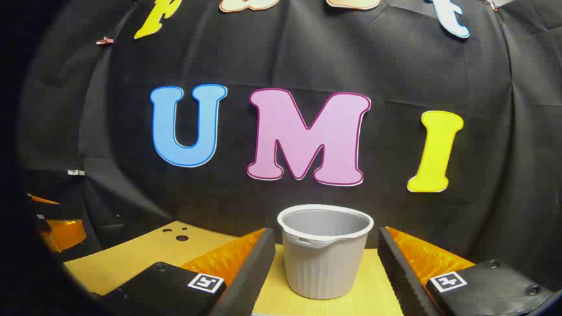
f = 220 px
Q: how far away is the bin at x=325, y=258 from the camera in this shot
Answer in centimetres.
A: approximately 37.5 cm
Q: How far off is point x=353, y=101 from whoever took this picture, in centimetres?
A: approximately 56.2 cm
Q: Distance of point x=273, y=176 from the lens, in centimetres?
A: approximately 66.6 cm
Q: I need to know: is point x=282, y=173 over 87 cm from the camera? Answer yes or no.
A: no
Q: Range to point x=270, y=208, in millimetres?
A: approximately 705 mm
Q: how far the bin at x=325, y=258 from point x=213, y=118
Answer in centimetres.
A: approximately 55.7 cm
